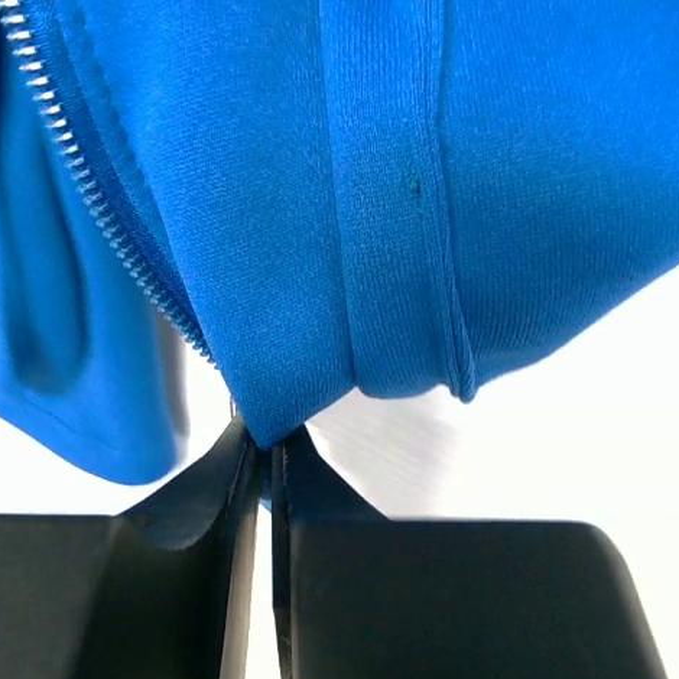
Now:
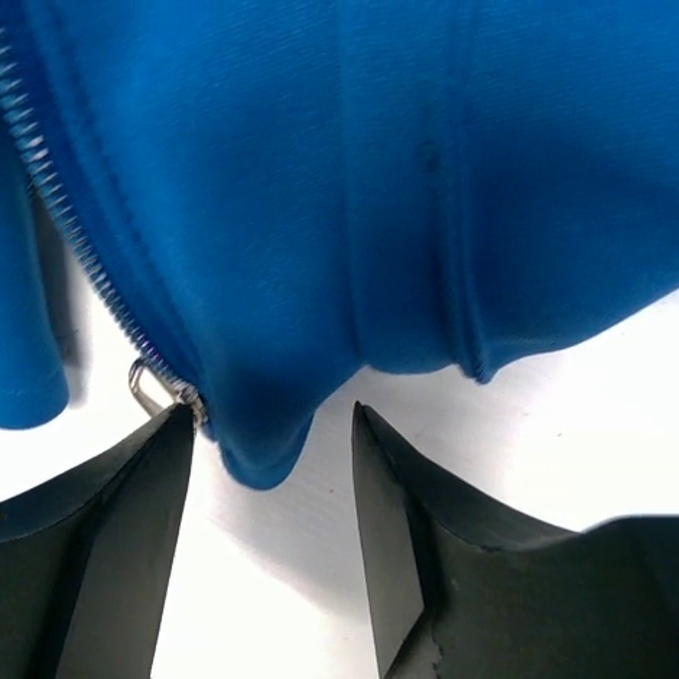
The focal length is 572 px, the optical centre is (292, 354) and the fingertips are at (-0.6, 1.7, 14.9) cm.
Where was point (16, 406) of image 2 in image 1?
[140, 466]
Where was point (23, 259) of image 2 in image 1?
[149, 353]
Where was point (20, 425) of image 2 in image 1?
[143, 481]
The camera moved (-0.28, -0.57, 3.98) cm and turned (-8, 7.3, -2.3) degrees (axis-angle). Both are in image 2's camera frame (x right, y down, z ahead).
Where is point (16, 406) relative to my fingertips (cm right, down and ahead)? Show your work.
Same point in image 1: (140, 466)
Lens distortion: small
Without the rotation = (140, 466) rotated by (8, -7.3, 2.3) degrees = (59, 380)
Shift in x = 59 - 16 = 43 px
Pixels from centre = 59 - 292 = -233 px
Depth = (focal length × move right - pixels from centre × move ahead) / shift = (572 × (-0.28) - (-233) × 3.98) / 43 = (-160.16 - (-927.34)) / 43 = 767.18 / 43 = 17.8 cm
Right of the camera = (x - centre x) × depth / focal length = (16 - 292) × 17.8 / 572 = -8.6 cm
Down from the camera = (y - centre y) × depth / focal length = (406 - 354) × 17.8 / 572 = 1.6 cm
Offset = (right, down, depth) - fingertips = (-8.6, 1.6, 17.8) - (-0.6, 1.7, 14.9) = (-8.0, -0.1, 2.9) cm
Would the fingertips close on that exact spot? no
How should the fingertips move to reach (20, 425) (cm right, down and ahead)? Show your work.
Same point in image 1: (143, 481)
Lens distortion: small
Without the rotation = (143, 481) rotated by (8, -7.3, 2.3) degrees = (62, 395)
Shift in x = 62 - 20 = 42 px
Pixels from centre = 62 - 292 = -230 px
Depth = (focal length × move right - pixels from centre × move ahead) / shift = (572 × (-0.28) - (-230) × 3.98) / 42 = (-160.16 - (-915.4)) / 42 = 755.24 / 42 = 18.0 cm
Right of the camera = (x - centre x) × depth / focal length = (20 - 292) × 18.0 / 572 = -8.6 cm
Down from the camera = (y - centre y) × depth / focal length = (425 - 354) × 18.0 / 572 = 2.2 cm
Offset = (right, down, depth) - fingertips = (-8.6, 2.2, 18.0) - (-0.6, 1.7, 14.9) = (-8.0, 0.5, 3.1) cm
Would the fingertips close on that exact spot? no
